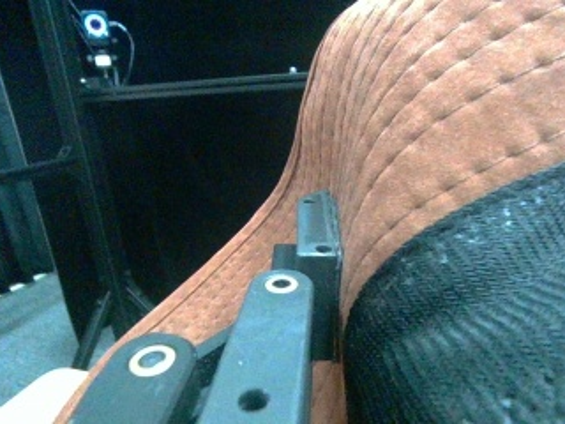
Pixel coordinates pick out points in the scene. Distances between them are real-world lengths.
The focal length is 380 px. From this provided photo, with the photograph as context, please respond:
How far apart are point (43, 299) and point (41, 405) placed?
190.5 cm

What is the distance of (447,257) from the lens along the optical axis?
0.064 metres

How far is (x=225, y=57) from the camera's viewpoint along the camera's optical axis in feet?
3.778

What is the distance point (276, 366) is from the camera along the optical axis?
5.9 cm

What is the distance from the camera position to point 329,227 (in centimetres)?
10.4

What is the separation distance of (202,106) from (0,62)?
1.844ft

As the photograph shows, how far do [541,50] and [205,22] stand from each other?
122.1 cm

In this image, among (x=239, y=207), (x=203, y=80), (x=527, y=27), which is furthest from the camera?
(x=239, y=207)

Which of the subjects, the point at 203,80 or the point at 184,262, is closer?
the point at 203,80

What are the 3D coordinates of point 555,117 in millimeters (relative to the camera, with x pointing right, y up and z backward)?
(47, 16, -64)

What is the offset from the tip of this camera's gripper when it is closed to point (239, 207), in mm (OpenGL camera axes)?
(-155, 22, -1155)

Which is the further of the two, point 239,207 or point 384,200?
point 239,207

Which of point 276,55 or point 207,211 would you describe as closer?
point 276,55

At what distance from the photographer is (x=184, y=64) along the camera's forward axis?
1193mm

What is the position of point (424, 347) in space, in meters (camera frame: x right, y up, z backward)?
(0.023, -0.022, -0.061)

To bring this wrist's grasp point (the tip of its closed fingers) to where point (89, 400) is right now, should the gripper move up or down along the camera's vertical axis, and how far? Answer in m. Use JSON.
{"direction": "down", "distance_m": 0.019}

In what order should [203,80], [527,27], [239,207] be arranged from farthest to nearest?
[239,207], [203,80], [527,27]

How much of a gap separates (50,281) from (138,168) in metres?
1.434

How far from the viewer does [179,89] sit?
1.118 m

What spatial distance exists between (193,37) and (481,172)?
124.4 centimetres

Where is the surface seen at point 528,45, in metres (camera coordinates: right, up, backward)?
(0.044, 0.030, -0.066)

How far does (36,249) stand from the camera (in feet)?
7.577

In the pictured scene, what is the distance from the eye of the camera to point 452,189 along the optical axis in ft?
0.224

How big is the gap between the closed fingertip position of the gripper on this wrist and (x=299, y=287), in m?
0.038

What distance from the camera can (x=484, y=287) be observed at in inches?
2.32

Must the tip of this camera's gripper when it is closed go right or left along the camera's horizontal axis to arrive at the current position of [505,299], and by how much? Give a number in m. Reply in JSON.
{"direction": "right", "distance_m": 0.019}

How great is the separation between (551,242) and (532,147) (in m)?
0.017
